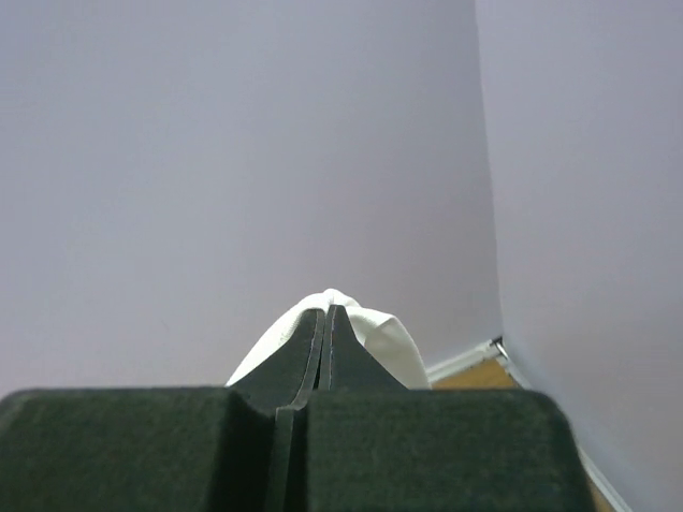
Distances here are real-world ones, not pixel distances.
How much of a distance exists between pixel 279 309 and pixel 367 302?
14.6 centimetres

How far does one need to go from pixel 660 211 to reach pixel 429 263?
35.3 centimetres

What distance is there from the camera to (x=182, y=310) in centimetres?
61.3

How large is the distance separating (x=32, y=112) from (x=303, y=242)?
1.116 feet

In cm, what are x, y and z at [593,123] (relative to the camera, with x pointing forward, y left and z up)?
(40.7, -24.6, 12.9)

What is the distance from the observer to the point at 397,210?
0.616 metres

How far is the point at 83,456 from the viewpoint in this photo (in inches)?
1.22

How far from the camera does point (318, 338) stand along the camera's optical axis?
10.9cm

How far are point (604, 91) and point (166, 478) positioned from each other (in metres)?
0.468

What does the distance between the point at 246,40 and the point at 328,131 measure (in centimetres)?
13.7

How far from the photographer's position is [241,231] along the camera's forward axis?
570 mm

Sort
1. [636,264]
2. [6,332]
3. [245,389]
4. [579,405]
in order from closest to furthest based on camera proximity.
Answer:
[245,389] → [636,264] → [6,332] → [579,405]

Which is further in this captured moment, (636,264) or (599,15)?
(636,264)

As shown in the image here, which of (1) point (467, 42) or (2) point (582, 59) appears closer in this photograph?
(2) point (582, 59)

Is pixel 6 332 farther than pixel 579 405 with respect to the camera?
No

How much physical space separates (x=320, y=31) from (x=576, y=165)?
31.4cm

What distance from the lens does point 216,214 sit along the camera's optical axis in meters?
0.547

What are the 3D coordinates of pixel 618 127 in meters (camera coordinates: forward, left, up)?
(0.382, -0.254, 0.118)

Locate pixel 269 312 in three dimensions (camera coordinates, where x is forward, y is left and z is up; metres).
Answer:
(0.657, 0.113, -0.089)

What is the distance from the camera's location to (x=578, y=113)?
0.420m

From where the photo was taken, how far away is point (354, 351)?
99mm

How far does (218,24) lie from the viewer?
1.431 ft

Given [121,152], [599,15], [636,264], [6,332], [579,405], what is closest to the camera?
[599,15]
